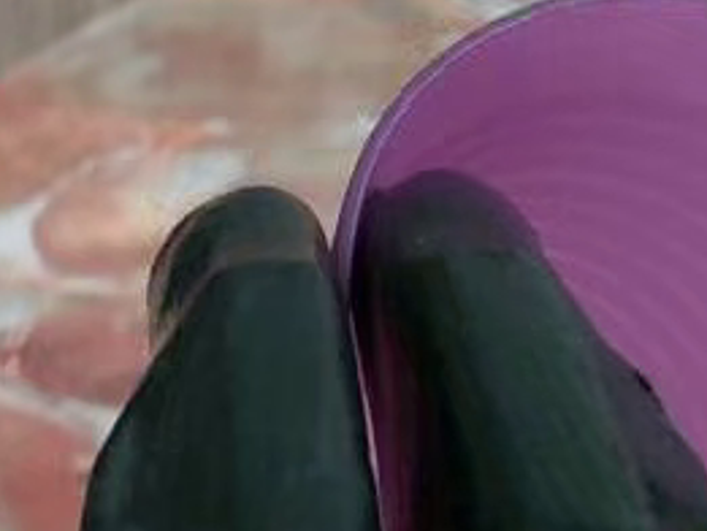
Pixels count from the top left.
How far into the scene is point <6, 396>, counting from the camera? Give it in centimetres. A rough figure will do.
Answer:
30
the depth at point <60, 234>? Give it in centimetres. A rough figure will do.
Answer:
36
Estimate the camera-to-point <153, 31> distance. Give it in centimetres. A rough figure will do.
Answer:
49
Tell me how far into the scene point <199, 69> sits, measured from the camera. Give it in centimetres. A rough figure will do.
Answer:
47
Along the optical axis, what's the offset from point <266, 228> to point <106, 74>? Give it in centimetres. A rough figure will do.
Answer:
37
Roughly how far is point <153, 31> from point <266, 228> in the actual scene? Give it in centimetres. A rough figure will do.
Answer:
43
